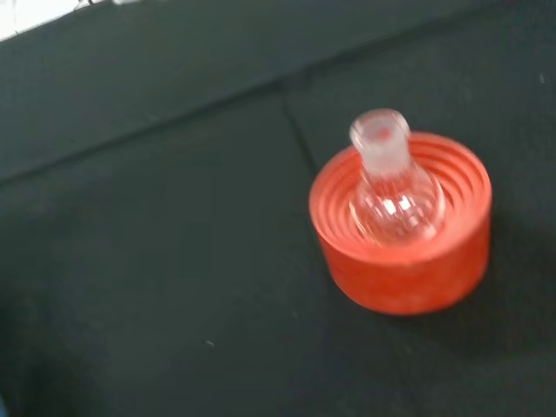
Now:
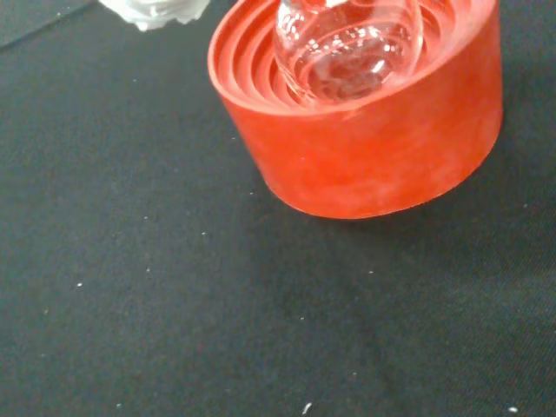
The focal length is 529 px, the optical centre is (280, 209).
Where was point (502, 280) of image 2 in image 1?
[485, 363]
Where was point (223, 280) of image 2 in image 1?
[312, 347]
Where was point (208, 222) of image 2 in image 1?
[297, 305]
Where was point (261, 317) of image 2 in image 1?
[339, 374]
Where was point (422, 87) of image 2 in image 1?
[446, 254]
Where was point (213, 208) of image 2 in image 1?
[299, 294]
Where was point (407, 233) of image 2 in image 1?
[429, 327]
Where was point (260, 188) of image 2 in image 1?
[331, 284]
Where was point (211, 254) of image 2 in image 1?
[301, 328]
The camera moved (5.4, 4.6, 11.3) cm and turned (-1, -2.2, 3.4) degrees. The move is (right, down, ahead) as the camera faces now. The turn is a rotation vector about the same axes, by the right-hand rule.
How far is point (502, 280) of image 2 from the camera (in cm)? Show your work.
Same point in image 1: (485, 363)
Lens distortion: small
With the camera's turn undone = (485, 363) rotated by (1, 2.2, -3.4) degrees = (516, 342)
Parallax in y = 342 − 280 = 62 px
Pixels from centre = 342 − 209 = 133 px
Depth = (focal length × move down − pixels from centre × move ahead) ÷ parallax = (529 × 4.6 − 133 × 11.3) ÷ 62 = (2433.4 − 1502.9) ÷ 62 = 930.5 ÷ 62 = 15.0 cm
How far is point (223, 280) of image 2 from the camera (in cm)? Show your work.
Same point in image 1: (312, 347)
Lens distortion: small
With the camera's turn undone = (312, 347) rotated by (1, 2.2, -3.4) degrees = (340, 335)
Parallax in x = 340 − 223 = 117 px
Pixels from centre = 340 − 280 = 60 px
Depth = (focal length × move right − pixels from centre × move ahead) ÷ parallax = (529 × 5.4 − 60 × 11.3) ÷ 117 = (2856.6 − 678) ÷ 117 = 2178.6 ÷ 117 = 18.6 cm
